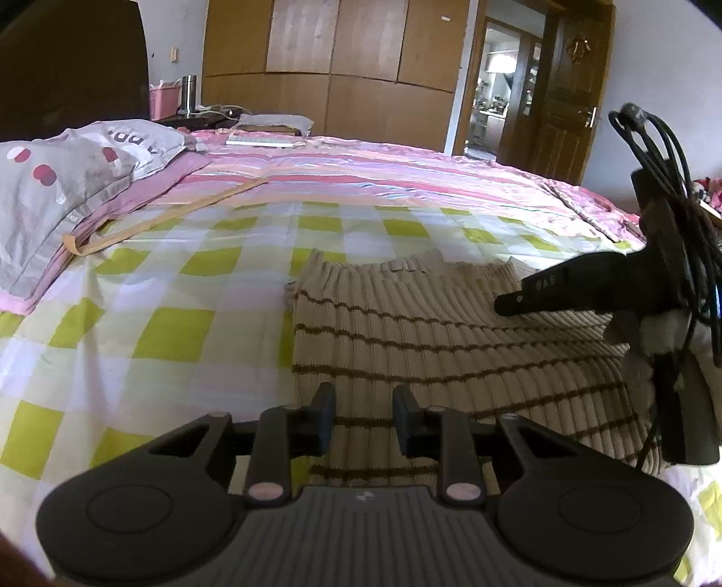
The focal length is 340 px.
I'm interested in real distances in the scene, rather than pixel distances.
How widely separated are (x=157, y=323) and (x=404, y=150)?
1.041 m

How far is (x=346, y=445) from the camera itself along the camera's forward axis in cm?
15.6

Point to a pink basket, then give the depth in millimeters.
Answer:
(161, 97), 969 millimeters

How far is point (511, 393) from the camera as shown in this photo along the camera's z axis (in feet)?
0.612

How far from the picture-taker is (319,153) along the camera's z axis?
83.2cm

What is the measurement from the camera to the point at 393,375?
195 millimetres

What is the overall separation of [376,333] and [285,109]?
7.109ft

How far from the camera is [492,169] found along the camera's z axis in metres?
0.968

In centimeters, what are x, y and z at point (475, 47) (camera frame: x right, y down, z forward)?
(92.7, -219.8, 202.1)

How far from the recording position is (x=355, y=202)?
0.529 metres

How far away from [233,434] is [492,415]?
14.2 cm

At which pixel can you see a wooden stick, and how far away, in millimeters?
[191,206], 468 millimeters

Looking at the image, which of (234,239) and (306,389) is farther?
(234,239)

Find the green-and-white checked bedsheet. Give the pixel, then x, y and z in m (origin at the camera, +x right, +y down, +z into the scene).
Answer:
(172,325), at (-0.150, 0.010, 0.234)

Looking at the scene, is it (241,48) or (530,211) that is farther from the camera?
(241,48)

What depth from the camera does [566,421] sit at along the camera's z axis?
6.60 inches

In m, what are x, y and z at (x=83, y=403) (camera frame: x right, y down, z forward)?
(-0.192, 0.061, 0.164)

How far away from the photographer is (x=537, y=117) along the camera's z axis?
246.5 centimetres

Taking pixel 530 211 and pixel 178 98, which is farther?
pixel 178 98

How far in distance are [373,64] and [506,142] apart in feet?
8.752

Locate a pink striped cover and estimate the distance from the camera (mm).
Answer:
(361, 176), 685 mm
